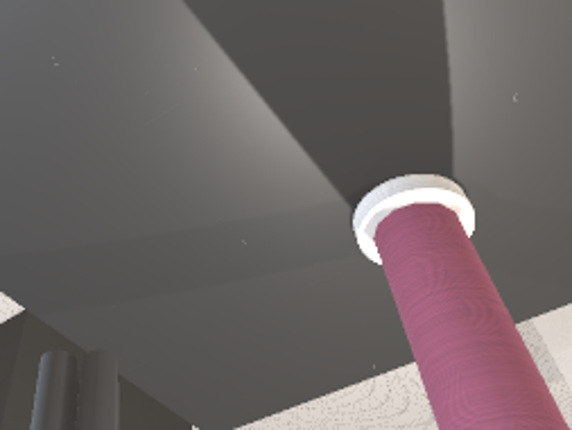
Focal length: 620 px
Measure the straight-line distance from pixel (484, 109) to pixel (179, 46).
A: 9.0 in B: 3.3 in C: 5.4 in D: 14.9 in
A: 9.0 in
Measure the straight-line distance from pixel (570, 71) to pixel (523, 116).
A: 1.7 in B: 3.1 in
A: 1.7 in
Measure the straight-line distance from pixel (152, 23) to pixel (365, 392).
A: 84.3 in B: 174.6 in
A: 84.3 in
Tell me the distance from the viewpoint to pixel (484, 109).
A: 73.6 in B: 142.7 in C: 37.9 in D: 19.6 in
D: 19.6 in
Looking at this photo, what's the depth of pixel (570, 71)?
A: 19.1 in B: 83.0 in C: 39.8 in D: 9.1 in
A: 19.1 in
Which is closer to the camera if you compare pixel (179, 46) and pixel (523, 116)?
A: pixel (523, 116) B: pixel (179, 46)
B: pixel (179, 46)
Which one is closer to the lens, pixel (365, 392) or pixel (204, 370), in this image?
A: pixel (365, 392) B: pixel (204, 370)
B: pixel (204, 370)
